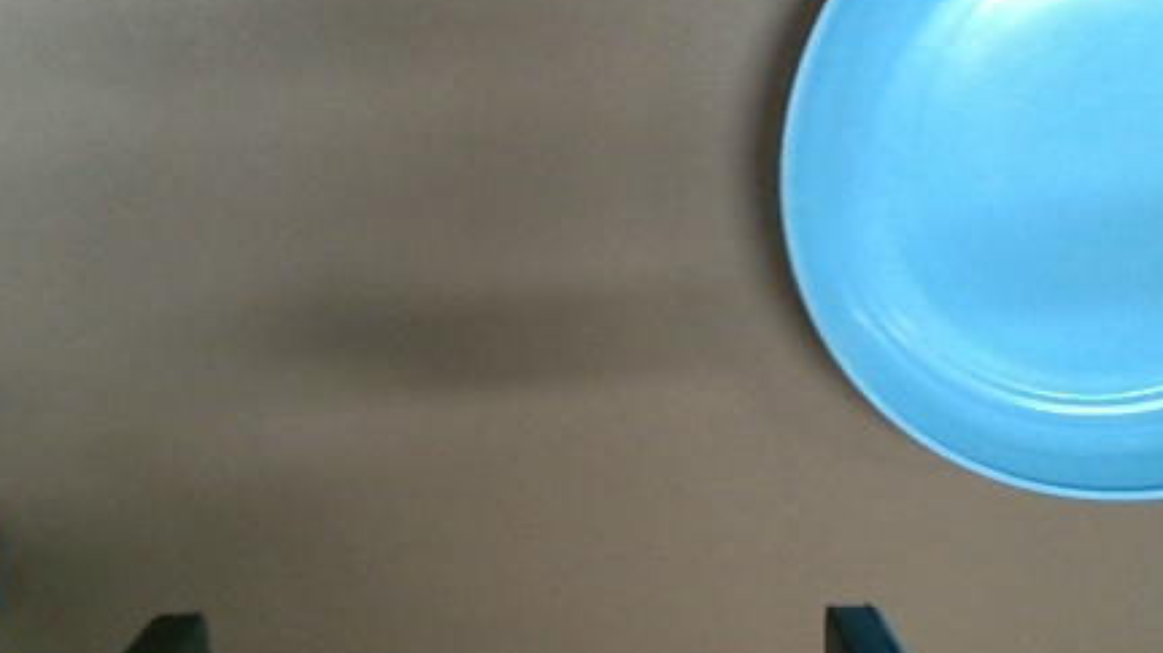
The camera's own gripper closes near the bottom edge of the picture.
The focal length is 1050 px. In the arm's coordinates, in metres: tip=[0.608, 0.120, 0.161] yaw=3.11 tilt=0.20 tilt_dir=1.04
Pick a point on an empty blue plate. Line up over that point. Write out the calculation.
Empty blue plate: at (1134, 120)
Going straight down, the gripper lands at: (600, 283)
Error right in the image ~ 0.149 m
Error up in the image ~ 0.053 m
Image right, in the arm's axes = (cos(yaw), sin(yaw)) = (cos(3.11), sin(3.11)) = (-1.000, 0.032)
Image up, in the arm's axes = (-sin(yaw), cos(yaw)) = (-0.032, -1.000)
Move = error right * image right + error up * image up = 0.149 * (-1.000, 0.032) + 0.053 * (-0.032, -1.000) = (-0.151, -0.048) m
Goal = tip + move = (0.608, 0.120) + (-0.151, -0.048) = (0.457, 0.072) m
Length of the move = sqrt((-0.151)**2 + (-0.048)**2) = 0.158 m
Already lined up (within 0.02 m)? 0.158 >= 0.02, so no
